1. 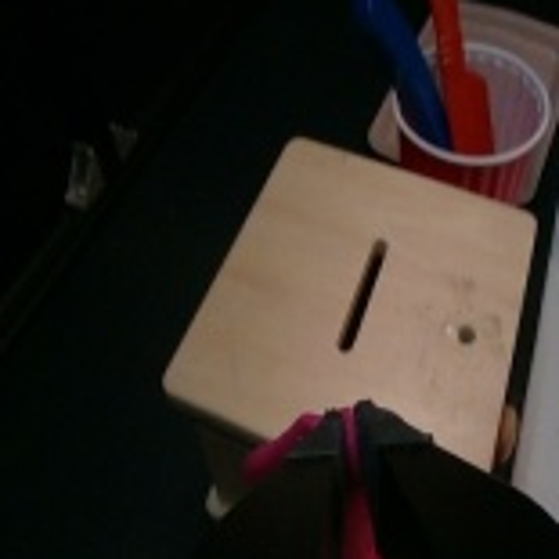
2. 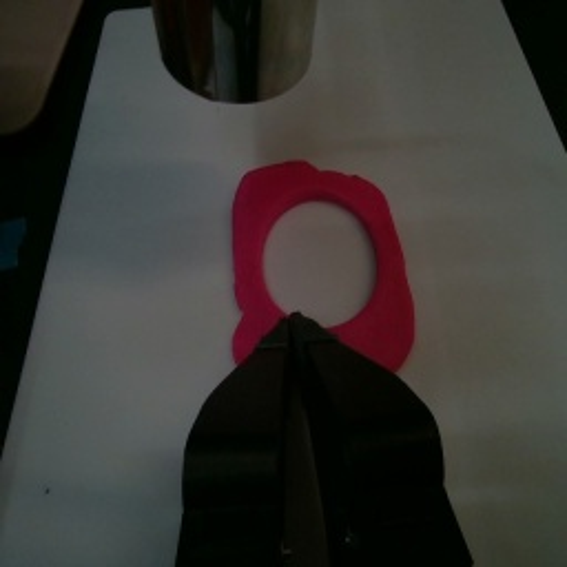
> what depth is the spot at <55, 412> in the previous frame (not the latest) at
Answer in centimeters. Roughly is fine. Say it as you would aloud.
Thirty-eight centimetres.
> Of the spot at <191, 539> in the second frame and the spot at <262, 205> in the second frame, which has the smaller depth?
The spot at <191, 539> in the second frame.
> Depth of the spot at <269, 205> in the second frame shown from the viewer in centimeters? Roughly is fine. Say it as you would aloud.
Sixteen centimetres.
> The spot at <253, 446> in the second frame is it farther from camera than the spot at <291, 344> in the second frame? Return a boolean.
False
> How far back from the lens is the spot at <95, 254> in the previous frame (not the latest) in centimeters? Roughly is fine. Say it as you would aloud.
Forty-five centimetres.
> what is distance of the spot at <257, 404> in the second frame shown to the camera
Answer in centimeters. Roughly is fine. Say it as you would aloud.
Nine centimetres.
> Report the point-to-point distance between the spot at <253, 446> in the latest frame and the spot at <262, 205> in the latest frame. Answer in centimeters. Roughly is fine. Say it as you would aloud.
Ten centimetres.
